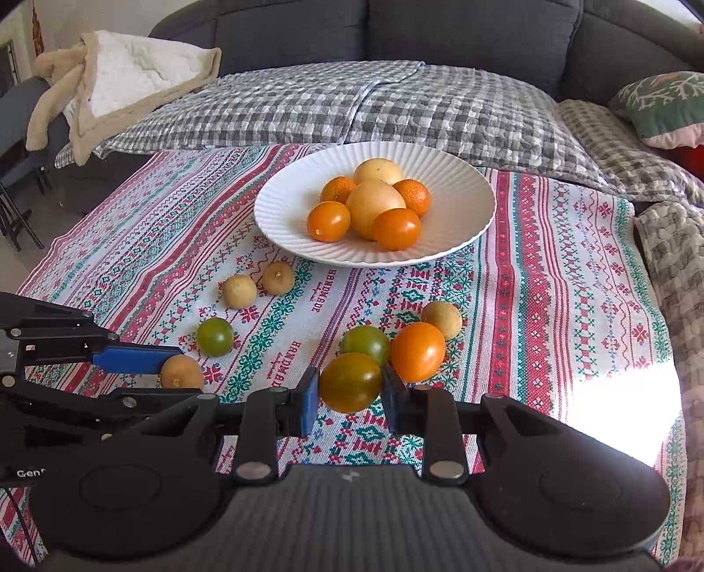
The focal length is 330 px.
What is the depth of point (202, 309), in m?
0.244
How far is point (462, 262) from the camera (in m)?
0.243
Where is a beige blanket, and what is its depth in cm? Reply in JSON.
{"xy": [113, 78], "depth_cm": 75.8}
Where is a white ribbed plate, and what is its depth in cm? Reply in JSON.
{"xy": [460, 215], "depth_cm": 25.8}
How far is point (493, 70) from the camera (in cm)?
61.5
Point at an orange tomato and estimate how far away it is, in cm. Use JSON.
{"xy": [419, 344], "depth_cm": 18.3}
